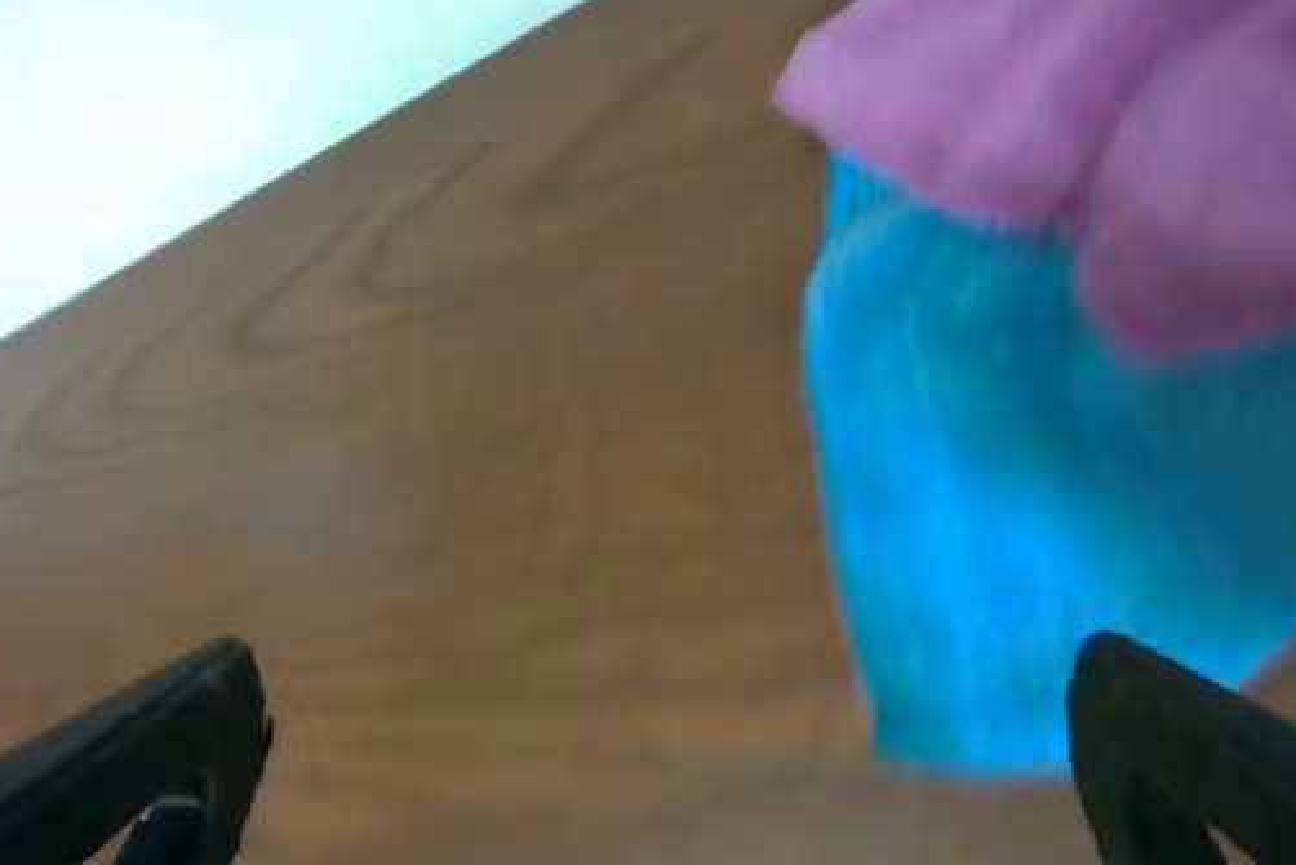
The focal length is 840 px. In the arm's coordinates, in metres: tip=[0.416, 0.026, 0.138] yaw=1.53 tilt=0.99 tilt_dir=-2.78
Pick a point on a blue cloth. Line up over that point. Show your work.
Blue cloth: pixel (1070, 494)
Spot straight below the gripper: (938, 755)
Offset right in the picture: about 0.040 m
Offset up in the picture: about 0.058 m
Picture right, in the arm's axes = (cos(yaw), sin(yaw)) = (cos(1.53), sin(1.53)) = (0.041, 0.999)
Picture up, in the arm's axes = (-sin(yaw), cos(yaw)) = (-0.999, 0.041)
Move = offset right * picture right + offset up * picture up = 0.040 * (0.041, 0.999) + 0.058 * (-0.999, 0.041) = (-0.056, 0.042) m
New position = tip + move = (0.416, 0.026) + (-0.056, 0.042) = (0.360, 0.068) m
Length of the move = sqrt((-0.056)^2 + 0.042^2) = 0.070 m
Already lined up (within 0.02 m)? 0.070 >= 0.02, so no
